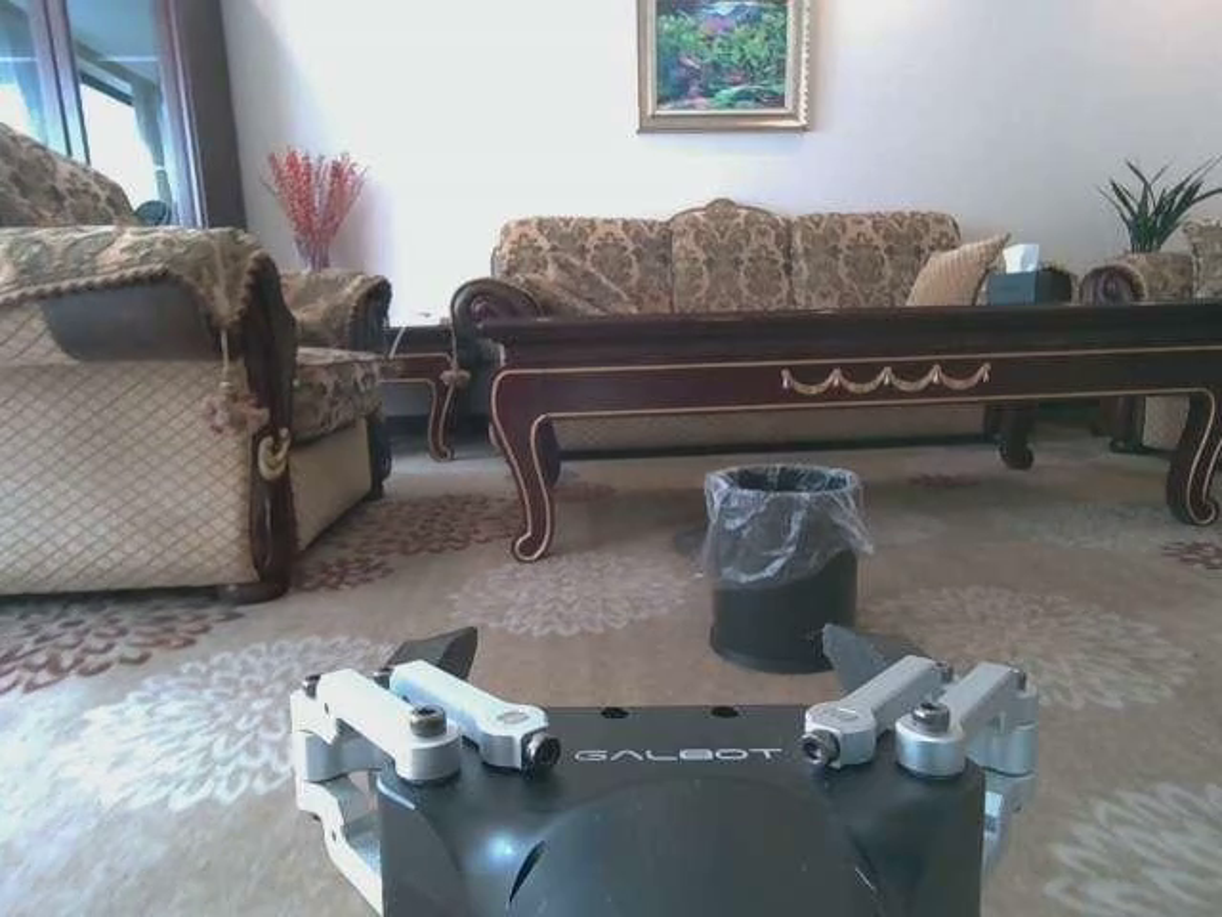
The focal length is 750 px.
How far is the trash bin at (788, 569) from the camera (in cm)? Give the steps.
True span ≈ 21.4 cm
Endpoints: (705, 569), (856, 569)
Span in the image = 856 - 705 = 151 px
Depth = focal length · true span / span in the image = 750 · 21.4 / 151 = 106.3 cm
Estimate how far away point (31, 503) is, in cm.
130.0
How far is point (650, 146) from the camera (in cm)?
344.3
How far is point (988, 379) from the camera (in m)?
1.61
